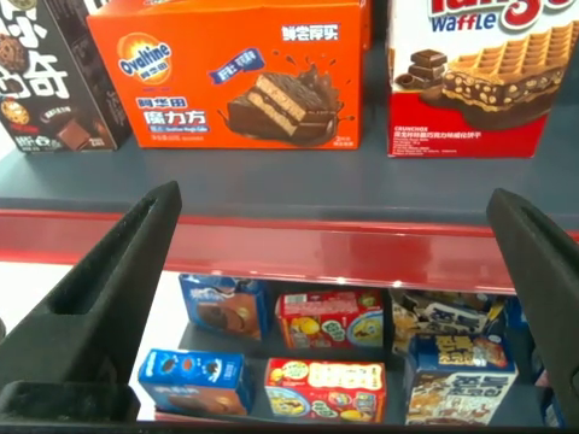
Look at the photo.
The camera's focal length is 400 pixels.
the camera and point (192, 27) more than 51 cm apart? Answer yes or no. No.
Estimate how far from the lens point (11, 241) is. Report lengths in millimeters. 295 mm.
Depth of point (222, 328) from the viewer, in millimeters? 639 mm.
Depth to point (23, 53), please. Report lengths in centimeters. 27.8 cm.
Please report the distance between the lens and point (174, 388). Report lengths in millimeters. 521 mm.
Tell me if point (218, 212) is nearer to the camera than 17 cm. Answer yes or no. No.
